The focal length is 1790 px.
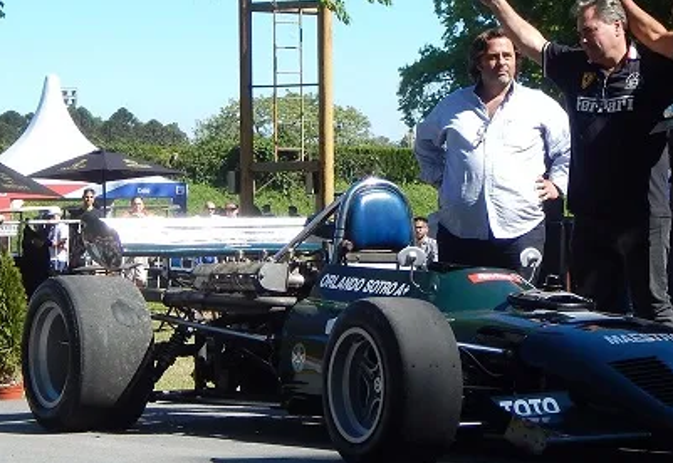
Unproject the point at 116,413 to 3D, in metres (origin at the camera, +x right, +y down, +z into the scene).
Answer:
(-0.94, 0.78, 7.74)

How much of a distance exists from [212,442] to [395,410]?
5.61ft

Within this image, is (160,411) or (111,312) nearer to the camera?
(111,312)

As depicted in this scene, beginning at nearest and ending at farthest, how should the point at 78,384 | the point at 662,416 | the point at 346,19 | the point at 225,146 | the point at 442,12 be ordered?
the point at 662,416, the point at 78,384, the point at 346,19, the point at 225,146, the point at 442,12

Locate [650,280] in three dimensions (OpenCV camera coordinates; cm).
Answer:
(131, 21, 743)

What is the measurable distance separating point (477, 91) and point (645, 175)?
969 mm

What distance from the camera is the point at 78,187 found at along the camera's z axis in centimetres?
3896

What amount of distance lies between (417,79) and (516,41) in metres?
71.2

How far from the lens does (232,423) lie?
8.41 meters

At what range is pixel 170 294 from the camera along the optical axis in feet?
27.8

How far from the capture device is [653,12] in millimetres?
32202

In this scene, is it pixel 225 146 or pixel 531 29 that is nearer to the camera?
pixel 531 29

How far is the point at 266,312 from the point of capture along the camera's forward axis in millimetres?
7940

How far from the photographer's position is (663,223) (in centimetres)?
752

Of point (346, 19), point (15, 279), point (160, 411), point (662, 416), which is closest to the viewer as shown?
point (662, 416)

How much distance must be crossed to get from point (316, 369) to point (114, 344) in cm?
97

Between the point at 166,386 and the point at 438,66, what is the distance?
178ft

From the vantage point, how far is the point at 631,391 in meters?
5.86

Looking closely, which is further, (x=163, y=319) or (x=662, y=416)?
(x=163, y=319)

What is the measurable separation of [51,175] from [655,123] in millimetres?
22146

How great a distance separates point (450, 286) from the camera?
6.88 meters

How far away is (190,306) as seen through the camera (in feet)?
27.5

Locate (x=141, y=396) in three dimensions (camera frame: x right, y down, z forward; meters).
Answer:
(-0.84, 0.71, 7.77)
